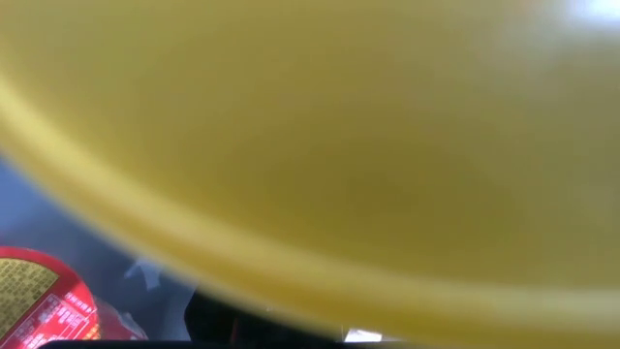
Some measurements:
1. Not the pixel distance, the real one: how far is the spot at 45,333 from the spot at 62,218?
Around 12.4 centimeters
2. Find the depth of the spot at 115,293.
Around 19.9 centimeters
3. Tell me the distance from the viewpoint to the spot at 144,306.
Around 19.8 centimeters
